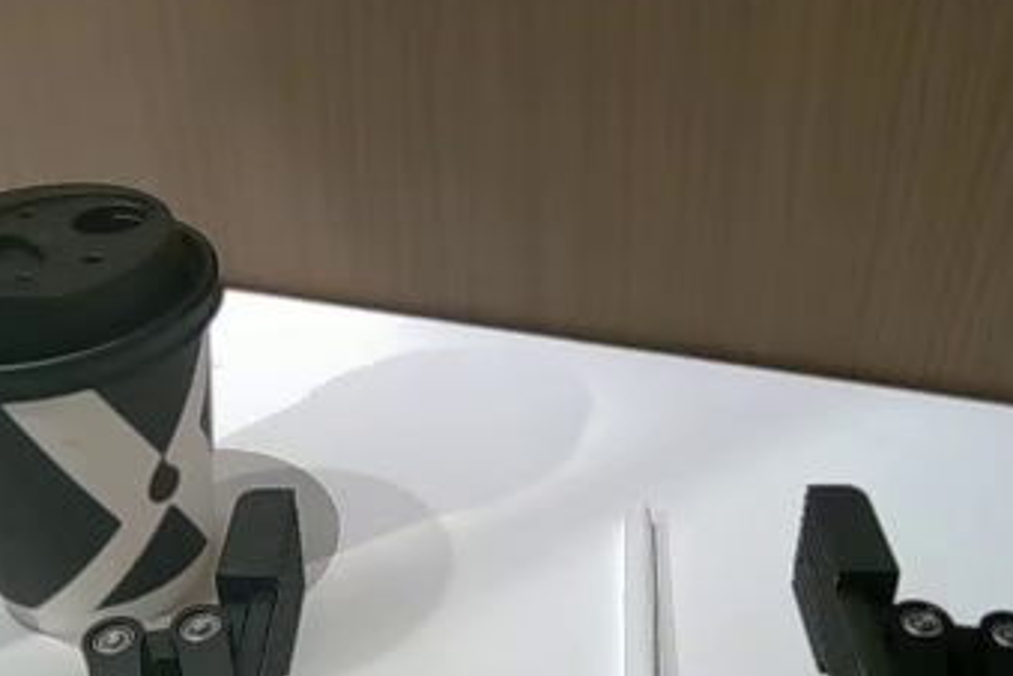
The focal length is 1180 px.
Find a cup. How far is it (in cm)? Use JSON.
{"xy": [34, 321], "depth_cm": 27.5}
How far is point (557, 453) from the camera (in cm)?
40.3
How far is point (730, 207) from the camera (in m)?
0.411
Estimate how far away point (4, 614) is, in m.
0.339
